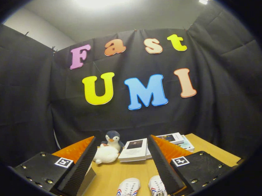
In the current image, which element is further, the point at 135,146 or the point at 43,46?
the point at 43,46

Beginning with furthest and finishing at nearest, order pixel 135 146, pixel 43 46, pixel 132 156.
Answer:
pixel 43 46
pixel 135 146
pixel 132 156

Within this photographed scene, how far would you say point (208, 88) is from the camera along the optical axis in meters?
0.73

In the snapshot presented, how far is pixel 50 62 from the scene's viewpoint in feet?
3.04

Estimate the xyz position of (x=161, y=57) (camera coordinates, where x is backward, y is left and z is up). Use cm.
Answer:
(-89.2, -30.1, 45.5)

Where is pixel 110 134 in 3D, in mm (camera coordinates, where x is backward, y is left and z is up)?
(-653, 140, -289)

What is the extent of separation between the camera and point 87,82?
931mm

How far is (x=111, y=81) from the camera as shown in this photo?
916 mm

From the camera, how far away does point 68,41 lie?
5.961ft

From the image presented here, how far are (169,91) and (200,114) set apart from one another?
1.305 feet

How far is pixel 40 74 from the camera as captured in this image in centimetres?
76.6

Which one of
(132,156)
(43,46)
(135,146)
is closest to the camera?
(132,156)

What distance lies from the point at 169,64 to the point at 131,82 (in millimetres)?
417

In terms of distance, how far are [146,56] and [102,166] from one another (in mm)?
1093

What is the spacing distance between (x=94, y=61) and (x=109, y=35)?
17.75 inches

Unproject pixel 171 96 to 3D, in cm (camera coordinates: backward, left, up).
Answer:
(-85.6, -35.9, 1.2)

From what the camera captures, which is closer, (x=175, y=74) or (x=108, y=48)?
(x=175, y=74)

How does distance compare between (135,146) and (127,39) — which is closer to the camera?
(135,146)

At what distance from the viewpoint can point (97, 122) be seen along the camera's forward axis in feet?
2.96

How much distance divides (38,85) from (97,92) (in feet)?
2.27

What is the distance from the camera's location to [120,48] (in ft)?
3.12

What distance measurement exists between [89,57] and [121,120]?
83.1 cm

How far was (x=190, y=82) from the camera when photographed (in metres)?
0.83
